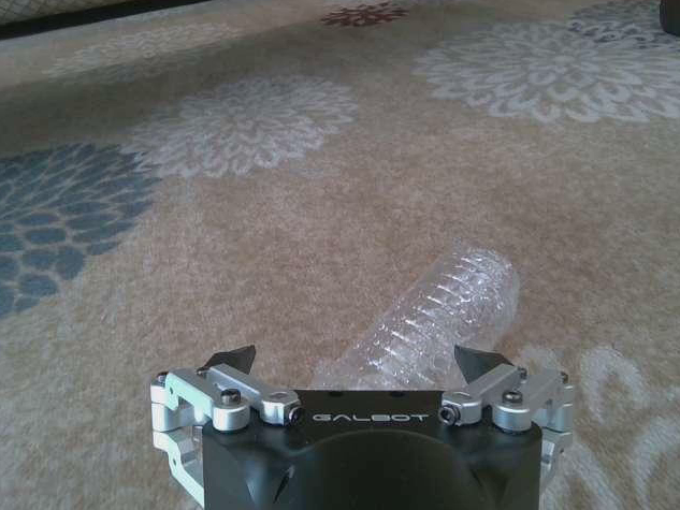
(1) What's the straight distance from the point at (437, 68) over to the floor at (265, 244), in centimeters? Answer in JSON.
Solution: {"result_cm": 47.5}
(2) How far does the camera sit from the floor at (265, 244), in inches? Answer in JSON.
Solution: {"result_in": 15.4}
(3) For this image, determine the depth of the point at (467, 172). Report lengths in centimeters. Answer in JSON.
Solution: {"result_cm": 44.8}
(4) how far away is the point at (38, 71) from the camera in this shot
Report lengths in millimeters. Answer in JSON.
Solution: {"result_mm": 925}
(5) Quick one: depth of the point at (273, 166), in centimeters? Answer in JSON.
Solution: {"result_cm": 49.8}
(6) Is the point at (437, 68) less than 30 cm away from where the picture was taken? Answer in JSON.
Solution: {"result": false}
